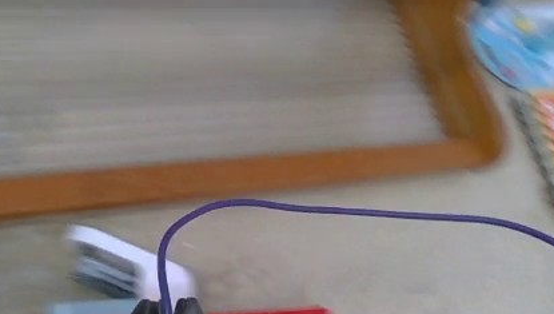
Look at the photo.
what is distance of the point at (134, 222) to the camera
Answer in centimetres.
30
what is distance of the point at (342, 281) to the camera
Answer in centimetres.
34
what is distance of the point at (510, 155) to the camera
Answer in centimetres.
44
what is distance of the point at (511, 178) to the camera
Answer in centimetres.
43
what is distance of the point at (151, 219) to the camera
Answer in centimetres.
31
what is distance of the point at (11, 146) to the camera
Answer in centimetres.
29
